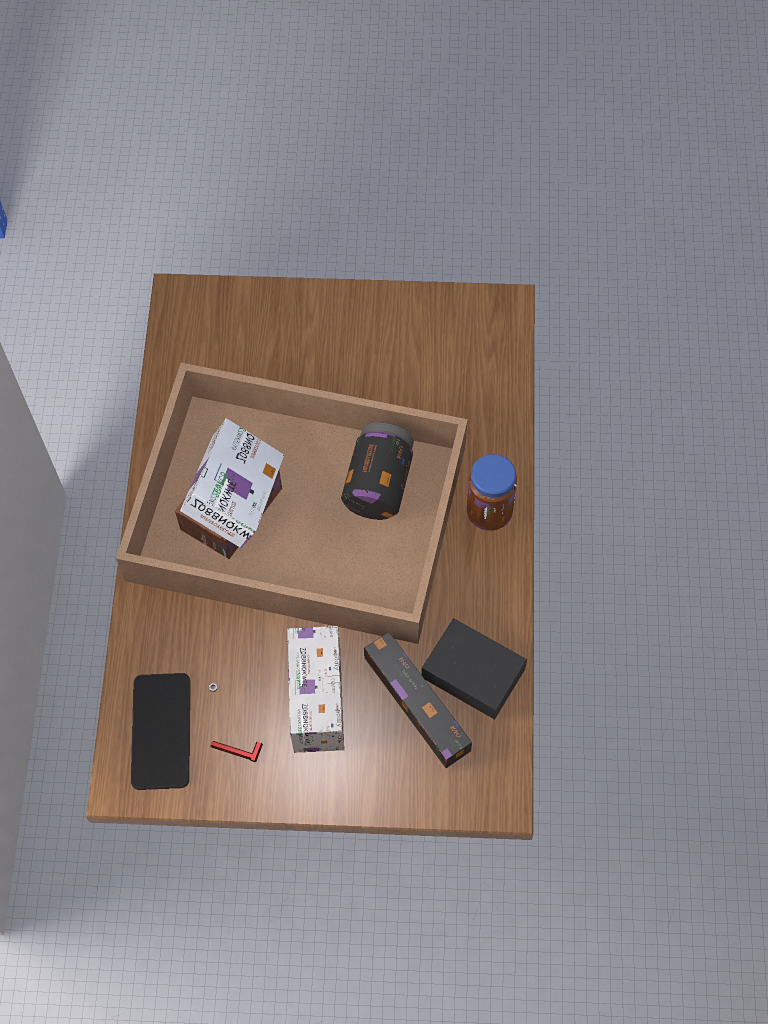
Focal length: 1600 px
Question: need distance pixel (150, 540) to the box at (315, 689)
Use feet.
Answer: 1.1

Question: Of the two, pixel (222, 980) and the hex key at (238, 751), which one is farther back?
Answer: pixel (222, 980)

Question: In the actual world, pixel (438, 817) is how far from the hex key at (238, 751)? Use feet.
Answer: 0.9

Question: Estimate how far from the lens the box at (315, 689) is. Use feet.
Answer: 6.5

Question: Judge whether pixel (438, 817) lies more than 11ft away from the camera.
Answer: no

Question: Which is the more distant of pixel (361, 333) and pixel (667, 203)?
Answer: pixel (667, 203)

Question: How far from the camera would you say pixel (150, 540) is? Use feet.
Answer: 7.0

